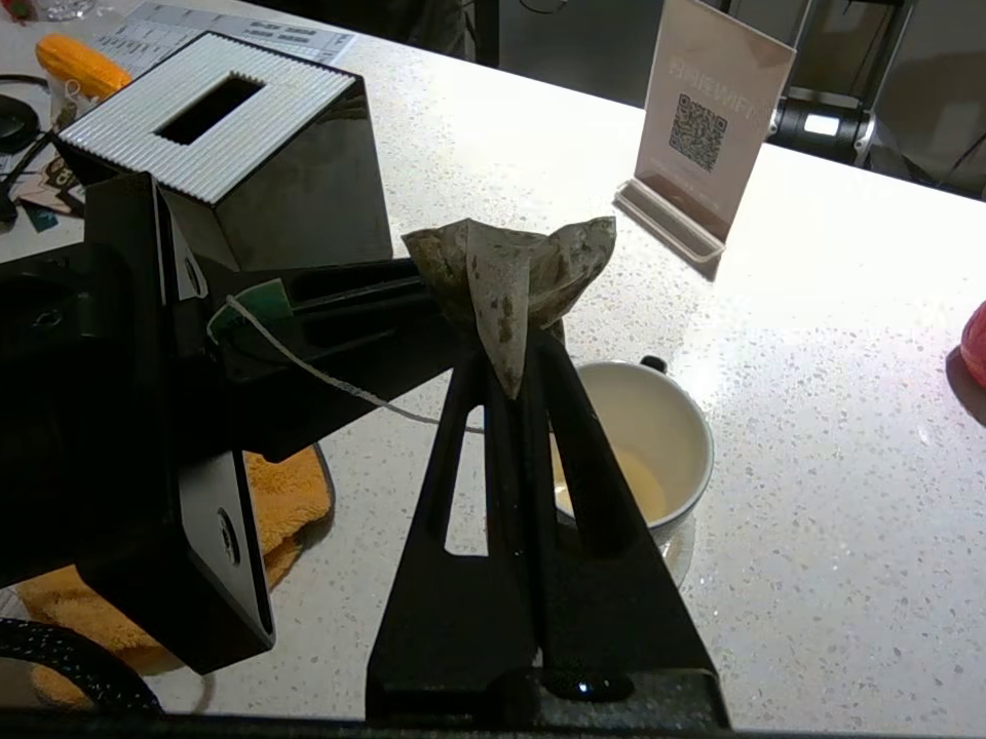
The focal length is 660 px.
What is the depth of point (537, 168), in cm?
57.1
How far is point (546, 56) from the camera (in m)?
1.82
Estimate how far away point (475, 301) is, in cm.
11.5
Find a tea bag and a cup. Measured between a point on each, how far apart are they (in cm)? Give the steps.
Tea bag: pixel (506, 278), depth ≈ 11.1 cm
Cup: pixel (652, 419), depth ≈ 34.1 cm
Difference across the image ≈ 10.1 cm
Depth difference = 34.1 - 11.1 = 23.0 cm
Distance = sqrt(difference across the image^2 + depth difference^2) = sqrt(10.1^2 + 23.0^2) = 25.1 cm
